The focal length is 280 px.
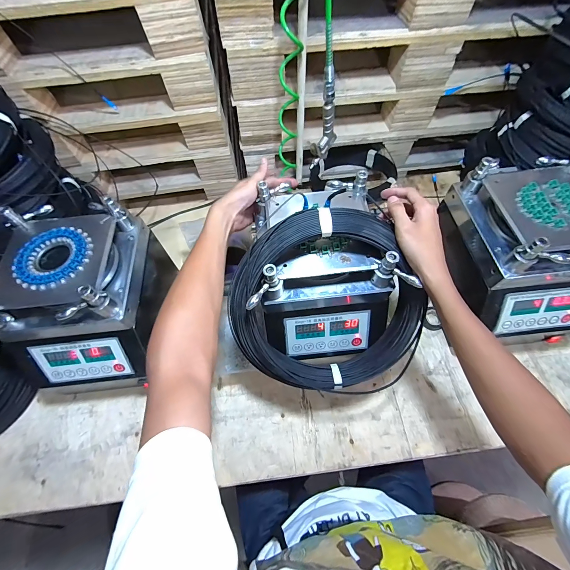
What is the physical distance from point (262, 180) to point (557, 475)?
21.08 inches

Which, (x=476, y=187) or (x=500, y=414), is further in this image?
(x=476, y=187)

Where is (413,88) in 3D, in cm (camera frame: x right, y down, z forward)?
(35.0, -53.4, 75.1)

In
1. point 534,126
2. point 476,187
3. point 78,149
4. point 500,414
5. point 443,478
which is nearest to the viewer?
point 500,414

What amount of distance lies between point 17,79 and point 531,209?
110.2cm

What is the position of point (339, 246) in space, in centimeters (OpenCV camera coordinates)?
(8.7, -6.2, 43.7)

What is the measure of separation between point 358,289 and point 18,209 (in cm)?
75.6

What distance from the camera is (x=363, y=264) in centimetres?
42.5

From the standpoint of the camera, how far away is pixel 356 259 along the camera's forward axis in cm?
43.0

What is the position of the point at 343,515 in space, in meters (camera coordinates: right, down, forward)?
(0.094, 0.371, 0.443)

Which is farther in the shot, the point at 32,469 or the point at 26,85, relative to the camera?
the point at 26,85

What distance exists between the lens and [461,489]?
111.9 cm

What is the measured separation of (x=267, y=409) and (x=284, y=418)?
0.039 meters

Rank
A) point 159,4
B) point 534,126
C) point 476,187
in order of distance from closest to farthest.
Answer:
point 476,187
point 159,4
point 534,126

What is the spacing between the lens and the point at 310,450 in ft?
1.779

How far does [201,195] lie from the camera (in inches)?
42.49

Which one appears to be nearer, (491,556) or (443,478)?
(491,556)

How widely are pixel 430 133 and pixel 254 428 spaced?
3.183ft

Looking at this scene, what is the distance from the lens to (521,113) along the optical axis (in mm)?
663

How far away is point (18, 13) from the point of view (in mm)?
543

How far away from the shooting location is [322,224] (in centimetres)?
39.2

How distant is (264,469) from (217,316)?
14.19 inches

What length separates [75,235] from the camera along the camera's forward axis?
466mm
